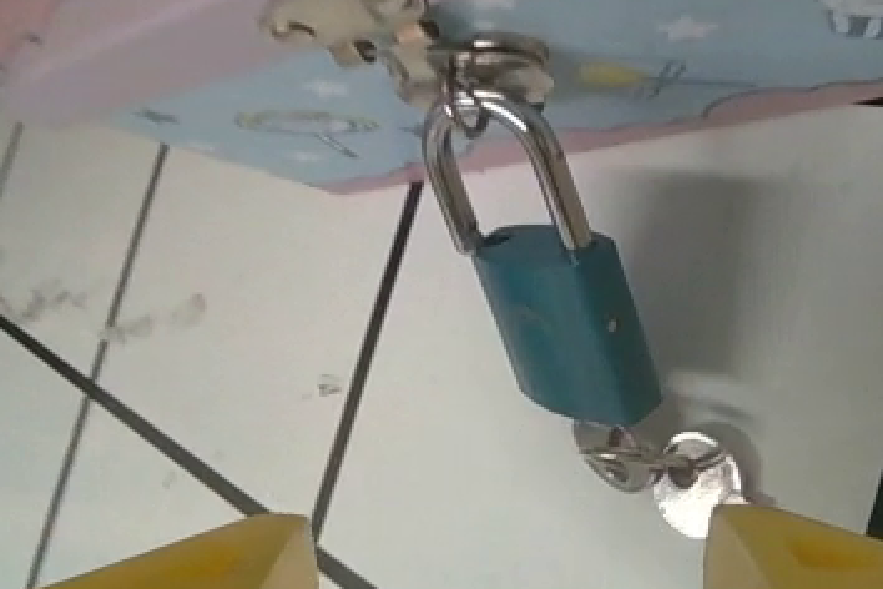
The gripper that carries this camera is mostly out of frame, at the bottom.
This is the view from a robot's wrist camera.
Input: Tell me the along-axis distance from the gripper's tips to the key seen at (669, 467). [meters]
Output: 0.041 m
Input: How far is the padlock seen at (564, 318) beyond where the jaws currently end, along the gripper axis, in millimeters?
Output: 39 mm
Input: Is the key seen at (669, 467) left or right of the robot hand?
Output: right
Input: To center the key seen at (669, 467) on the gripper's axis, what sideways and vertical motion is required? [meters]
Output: right by 0.024 m, down by 0.025 m
